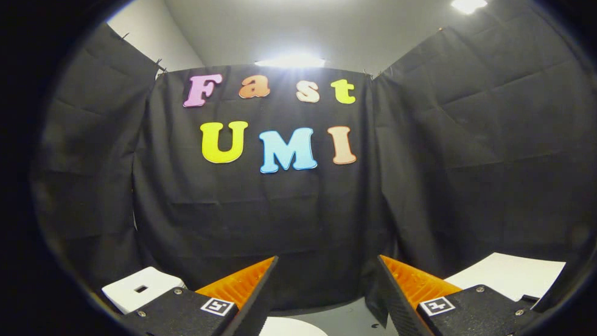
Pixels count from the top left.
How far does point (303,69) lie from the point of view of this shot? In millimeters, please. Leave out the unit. 1471
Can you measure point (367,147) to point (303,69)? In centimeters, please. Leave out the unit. 91.3
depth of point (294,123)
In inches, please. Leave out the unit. 52.5
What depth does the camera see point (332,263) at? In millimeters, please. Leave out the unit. 1147
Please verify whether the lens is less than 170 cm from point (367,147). Yes.
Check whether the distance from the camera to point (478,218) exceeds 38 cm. Yes.
